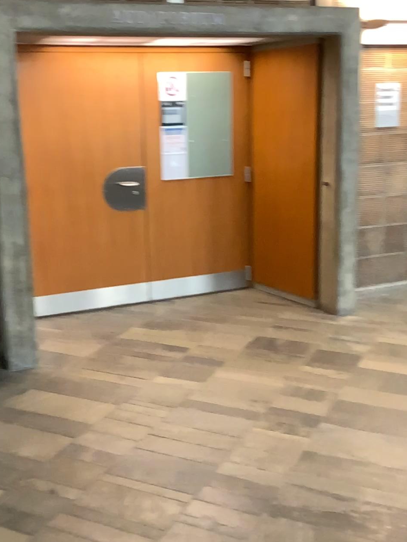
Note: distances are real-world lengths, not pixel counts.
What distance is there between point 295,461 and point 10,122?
248 cm

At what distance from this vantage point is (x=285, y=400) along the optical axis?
383cm

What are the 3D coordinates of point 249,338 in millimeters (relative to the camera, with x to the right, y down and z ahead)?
(322, 468, 4813)

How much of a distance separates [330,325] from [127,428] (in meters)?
2.05

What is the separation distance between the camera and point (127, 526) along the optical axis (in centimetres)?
274

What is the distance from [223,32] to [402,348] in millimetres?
2406

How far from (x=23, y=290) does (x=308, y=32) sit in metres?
2.64

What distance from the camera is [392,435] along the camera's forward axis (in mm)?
3422

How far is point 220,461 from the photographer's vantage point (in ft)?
10.5

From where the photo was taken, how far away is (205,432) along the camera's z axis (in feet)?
11.4

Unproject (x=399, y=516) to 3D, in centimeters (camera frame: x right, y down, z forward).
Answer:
(76, 96, 279)

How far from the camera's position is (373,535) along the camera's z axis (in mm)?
2670

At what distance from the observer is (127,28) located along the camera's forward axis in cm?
425

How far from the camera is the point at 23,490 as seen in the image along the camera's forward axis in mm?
2985

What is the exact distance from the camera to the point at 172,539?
8.73 ft

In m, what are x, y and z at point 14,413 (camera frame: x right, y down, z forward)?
(-1.03, 0.77, 3.73)
